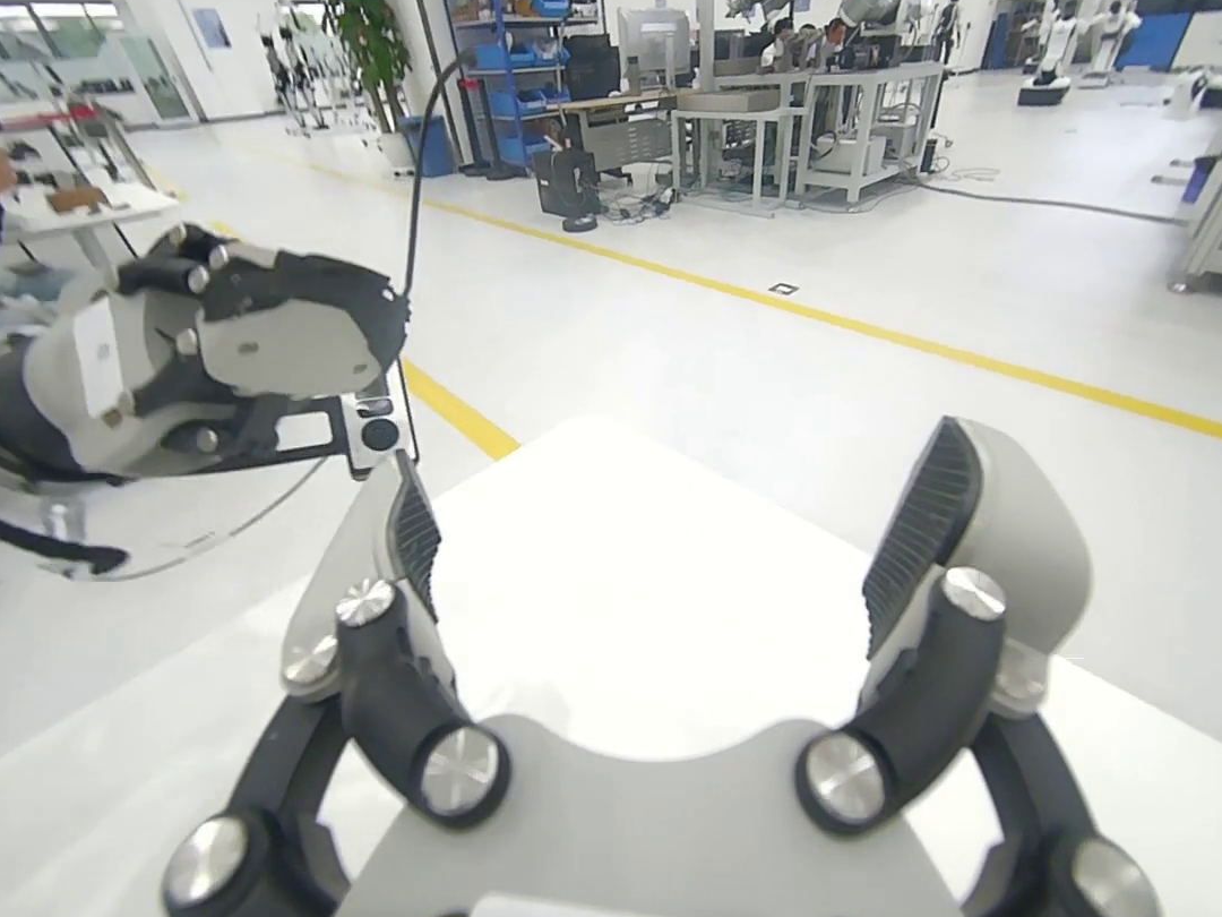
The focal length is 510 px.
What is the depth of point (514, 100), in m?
4.341
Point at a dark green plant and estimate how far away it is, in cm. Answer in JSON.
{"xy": [359, 13], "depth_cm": 426.3}
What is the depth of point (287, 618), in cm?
41.5
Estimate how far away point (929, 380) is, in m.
1.826
